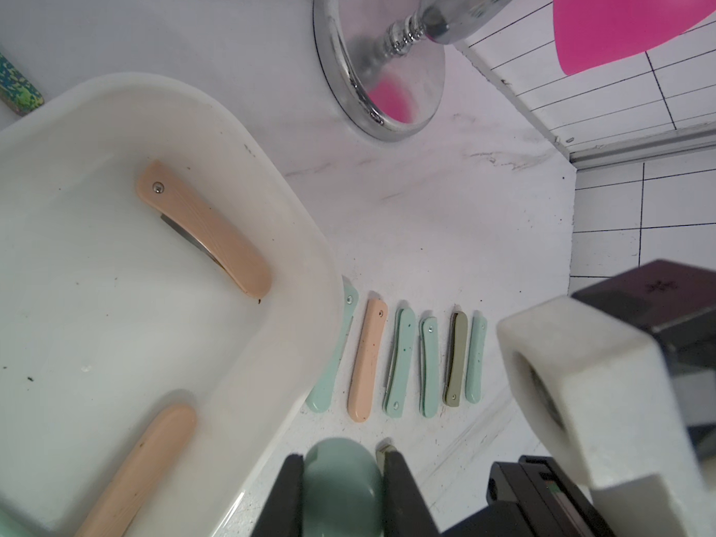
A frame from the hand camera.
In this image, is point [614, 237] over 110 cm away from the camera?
nope
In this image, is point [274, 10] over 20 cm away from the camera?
yep
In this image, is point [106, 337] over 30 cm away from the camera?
nope
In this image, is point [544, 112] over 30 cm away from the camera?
yep
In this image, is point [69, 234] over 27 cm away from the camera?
nope
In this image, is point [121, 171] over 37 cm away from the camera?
nope
